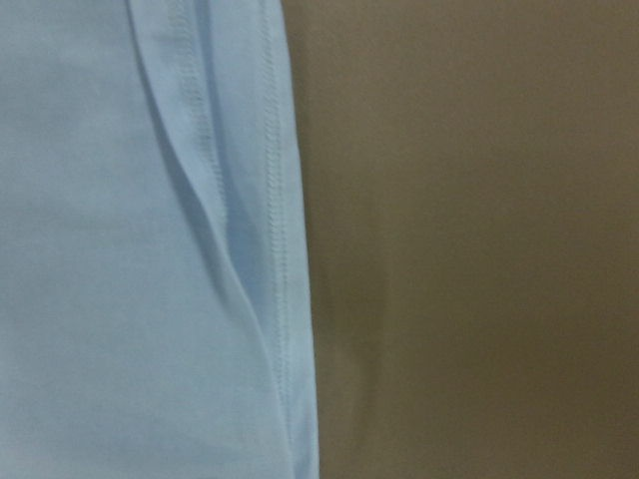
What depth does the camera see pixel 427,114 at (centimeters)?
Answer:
20.9 cm
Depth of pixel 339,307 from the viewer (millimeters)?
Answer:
208 mm
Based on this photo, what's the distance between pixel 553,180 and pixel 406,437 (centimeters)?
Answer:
14.0 cm
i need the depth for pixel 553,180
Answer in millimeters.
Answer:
218 mm
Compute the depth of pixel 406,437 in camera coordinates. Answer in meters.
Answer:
0.216 m
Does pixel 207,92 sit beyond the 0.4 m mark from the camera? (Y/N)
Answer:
N
